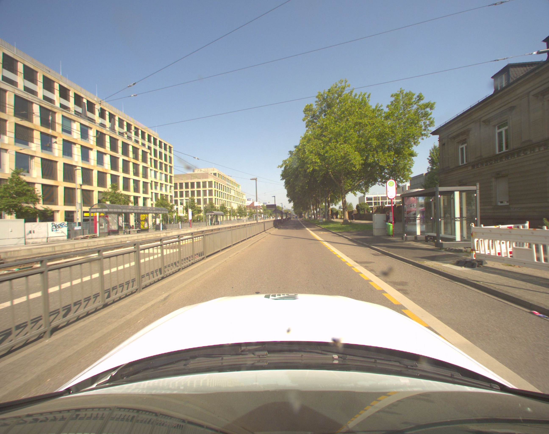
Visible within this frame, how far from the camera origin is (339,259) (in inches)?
298

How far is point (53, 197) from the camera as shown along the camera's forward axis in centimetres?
3101

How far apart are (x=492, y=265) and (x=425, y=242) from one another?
15.8 feet

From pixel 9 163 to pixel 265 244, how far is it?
37130 mm

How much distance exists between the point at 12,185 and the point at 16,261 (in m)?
20.1

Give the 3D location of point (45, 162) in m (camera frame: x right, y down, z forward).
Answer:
(-34.18, -7.75, 30.13)

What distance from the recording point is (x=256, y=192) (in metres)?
17.1

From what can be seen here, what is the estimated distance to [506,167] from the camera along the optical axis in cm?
1472

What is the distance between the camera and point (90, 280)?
16.2 feet

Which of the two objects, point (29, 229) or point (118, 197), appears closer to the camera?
point (29, 229)

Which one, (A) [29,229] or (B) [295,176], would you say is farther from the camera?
(B) [295,176]

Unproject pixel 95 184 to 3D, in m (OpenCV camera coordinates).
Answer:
(-33.14, -5.70, 37.30)

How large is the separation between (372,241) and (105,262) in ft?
39.7

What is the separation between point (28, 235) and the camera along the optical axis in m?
13.8

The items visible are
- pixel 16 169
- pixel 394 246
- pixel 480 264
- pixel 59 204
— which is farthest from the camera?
pixel 59 204

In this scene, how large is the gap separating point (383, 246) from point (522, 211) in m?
12.0

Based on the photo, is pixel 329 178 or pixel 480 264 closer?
pixel 480 264

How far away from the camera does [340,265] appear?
660 cm

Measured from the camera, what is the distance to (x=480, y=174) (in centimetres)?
1675

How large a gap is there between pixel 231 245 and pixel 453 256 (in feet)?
28.0

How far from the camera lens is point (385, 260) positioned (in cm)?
736

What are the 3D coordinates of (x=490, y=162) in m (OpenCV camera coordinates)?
(16.40, -4.04, 15.86)

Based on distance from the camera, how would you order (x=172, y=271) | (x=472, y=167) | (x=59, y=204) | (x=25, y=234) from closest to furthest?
1. (x=172, y=271)
2. (x=25, y=234)
3. (x=472, y=167)
4. (x=59, y=204)
